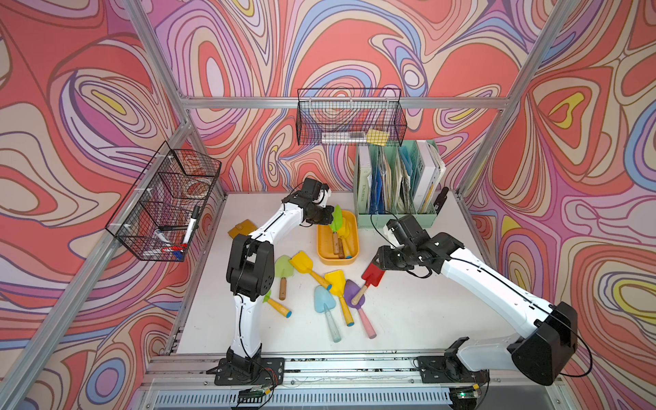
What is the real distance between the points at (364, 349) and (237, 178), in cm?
91.4
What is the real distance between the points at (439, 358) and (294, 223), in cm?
60.7
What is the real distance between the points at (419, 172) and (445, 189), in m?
0.254
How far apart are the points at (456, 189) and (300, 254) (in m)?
0.849
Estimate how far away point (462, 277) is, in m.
0.505
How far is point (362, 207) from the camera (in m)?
1.092
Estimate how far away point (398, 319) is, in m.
0.856
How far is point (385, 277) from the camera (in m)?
0.954
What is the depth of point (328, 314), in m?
0.845
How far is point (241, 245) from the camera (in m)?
0.550
